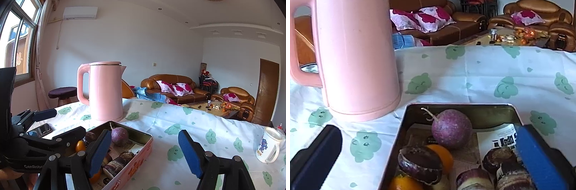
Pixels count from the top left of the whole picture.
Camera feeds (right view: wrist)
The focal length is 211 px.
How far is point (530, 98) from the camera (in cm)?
36.4
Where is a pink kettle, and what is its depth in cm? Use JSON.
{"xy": [357, 45], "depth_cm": 29.4}
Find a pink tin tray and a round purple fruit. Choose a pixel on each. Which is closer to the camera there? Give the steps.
Pink tin tray: pixel (386, 175), depth ≈ 16.9 cm
Round purple fruit: pixel (451, 129), depth ≈ 23.7 cm
Depths: 16.9 < 23.7
Answer: pink tin tray
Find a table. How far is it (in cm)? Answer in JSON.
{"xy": [469, 72], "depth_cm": 43.3}
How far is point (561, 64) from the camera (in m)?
0.42
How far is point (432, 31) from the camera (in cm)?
269.9
